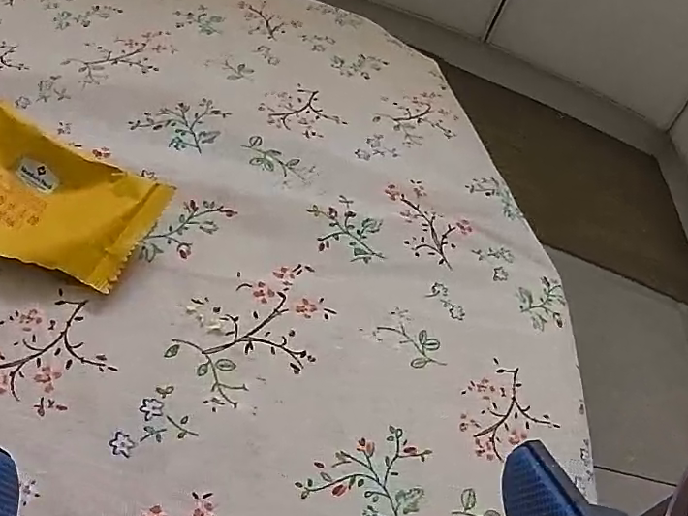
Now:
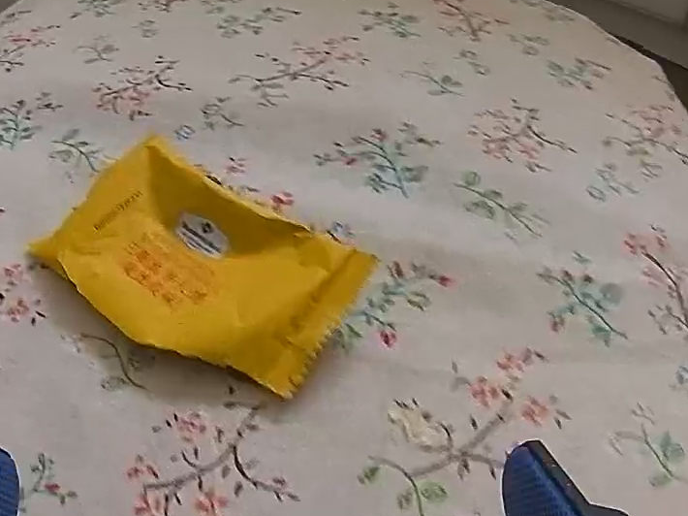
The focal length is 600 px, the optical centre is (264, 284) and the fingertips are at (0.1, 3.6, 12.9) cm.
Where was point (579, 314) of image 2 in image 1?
[343, 240]
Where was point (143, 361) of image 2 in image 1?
out of view
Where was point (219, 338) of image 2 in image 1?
[51, 248]
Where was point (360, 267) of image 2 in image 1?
[163, 196]
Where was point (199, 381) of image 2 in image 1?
[35, 286]
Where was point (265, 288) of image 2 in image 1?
[87, 213]
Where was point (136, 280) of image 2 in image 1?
out of view
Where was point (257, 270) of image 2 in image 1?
[81, 200]
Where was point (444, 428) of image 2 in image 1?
[231, 318]
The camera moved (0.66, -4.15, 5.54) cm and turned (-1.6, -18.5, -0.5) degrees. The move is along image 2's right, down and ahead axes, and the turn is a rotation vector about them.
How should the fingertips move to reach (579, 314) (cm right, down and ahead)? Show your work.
Match in image 1: (343, 240)
Lens distortion: large, but it mostly cancels out here
Corrected for the turn = (343, 240) rotated by (1.6, 18.5, 0.5) degrees = (558, 219)
Shift in y = 219 - 314 = -95 px
Pixels from centre = 219 - 284 = -65 px
Depth = (focal length · move down - pixels from centre · move ahead) / shift = (600 · (-4.15) - (-65) · 5.54) / (-95) = (-2490 - (-360.1)) / (-95) = -2129.9 / (-95) = 22.4 cm
Right of the camera ≈ 13.1 cm
Down from the camera ≈ 1.3 cm
Offset = (right, down, depth) - fingertips = (13.1, 1.3, 22.4) - (0.1, 3.6, 12.9) = (13.0, -2.3, 9.5) cm
Would the fingertips close on that exact spot? no
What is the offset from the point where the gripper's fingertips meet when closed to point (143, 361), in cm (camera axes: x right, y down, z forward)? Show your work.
Match in image 1: out of view, so can't triangulate
Depth by eye ≈ 21.6 cm
Right of the camera = (x - centre x) · depth / focal length = (143 - 264) · 21.6 / 600 = -4.4 cm
Down from the camera = (y - centre y) · depth / focal length = (361 - 284) · 21.6 / 600 = 2.8 cm
Offset = (right, down, depth) - fingertips = (-4.4, 2.8, 21.6) - (0.1, 3.6, 12.9) = (-4.5, -0.8, 8.7) cm
Would the fingertips close on that exact spot? no
